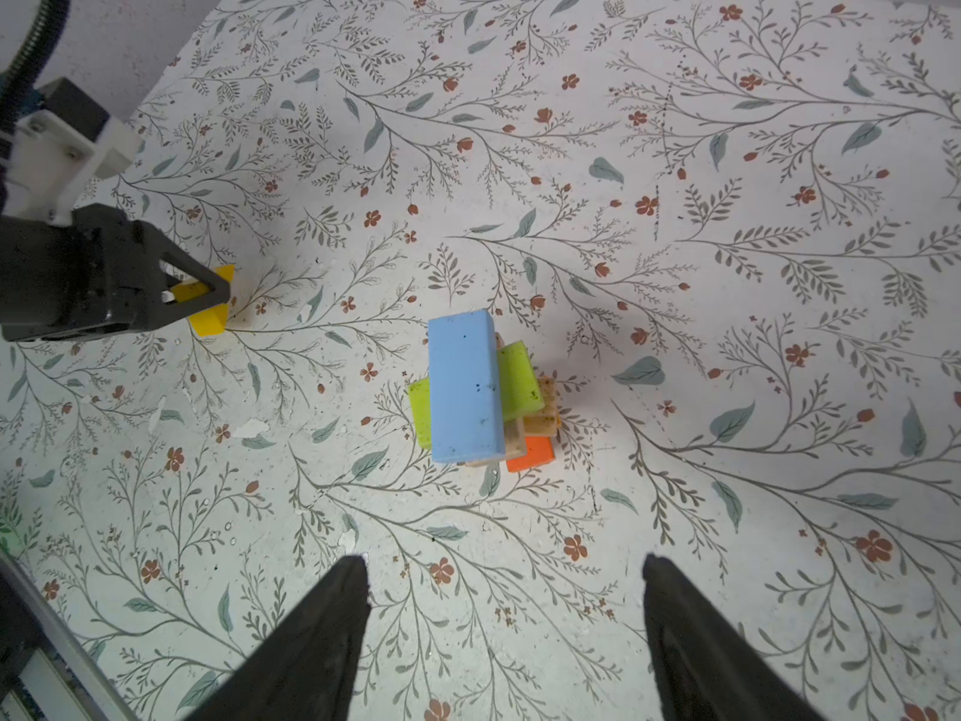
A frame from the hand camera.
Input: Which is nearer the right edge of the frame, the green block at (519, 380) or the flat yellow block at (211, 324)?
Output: The green block
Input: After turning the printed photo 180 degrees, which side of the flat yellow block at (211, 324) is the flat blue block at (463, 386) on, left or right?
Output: Left
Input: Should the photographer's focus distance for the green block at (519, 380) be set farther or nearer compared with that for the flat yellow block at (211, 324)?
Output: Nearer
